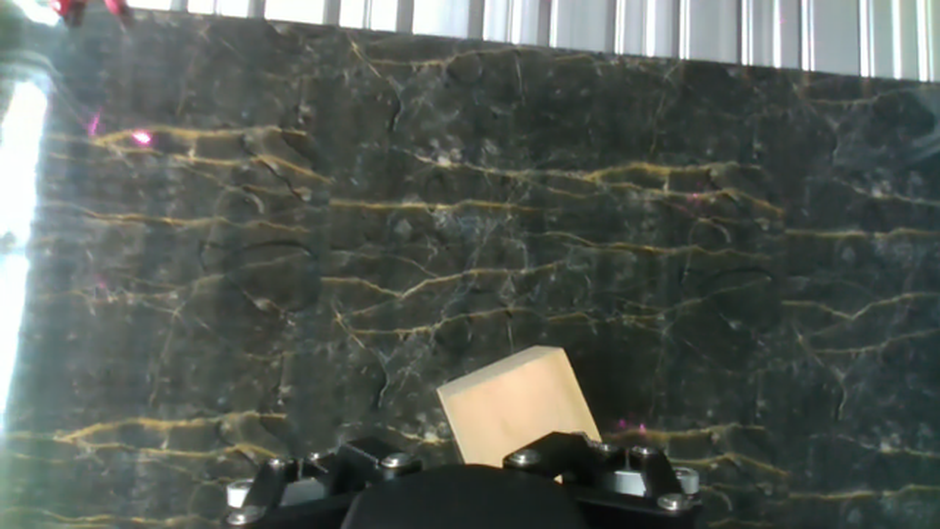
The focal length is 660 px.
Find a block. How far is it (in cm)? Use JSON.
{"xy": [513, 404], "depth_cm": 29.7}
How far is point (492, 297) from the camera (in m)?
0.362
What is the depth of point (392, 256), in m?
0.357
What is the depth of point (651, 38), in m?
0.394
